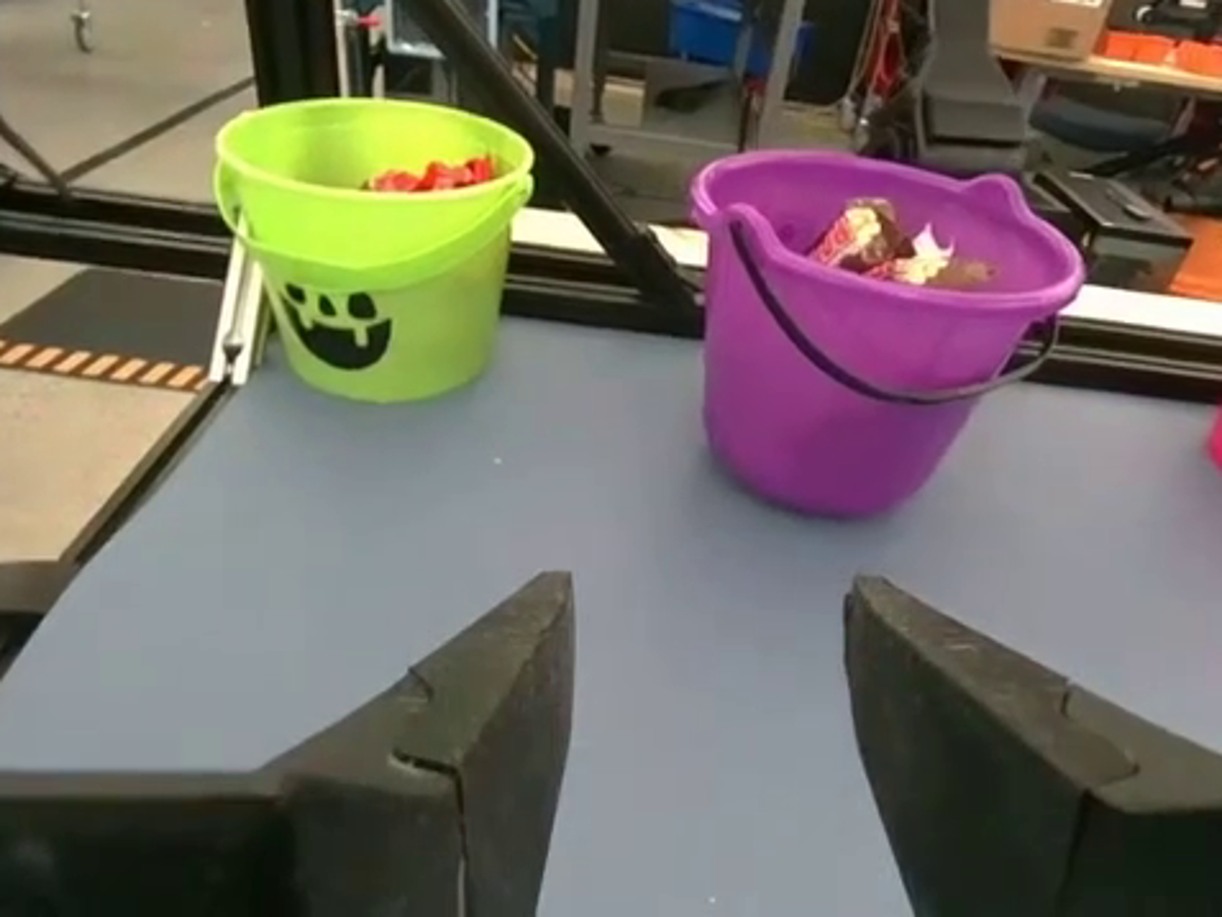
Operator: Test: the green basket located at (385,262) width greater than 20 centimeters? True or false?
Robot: false
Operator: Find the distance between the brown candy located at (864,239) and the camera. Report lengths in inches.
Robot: about 14.7 inches
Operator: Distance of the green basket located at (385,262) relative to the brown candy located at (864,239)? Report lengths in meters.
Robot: about 0.214 meters
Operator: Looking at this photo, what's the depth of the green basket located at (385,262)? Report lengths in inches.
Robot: about 14.4 inches
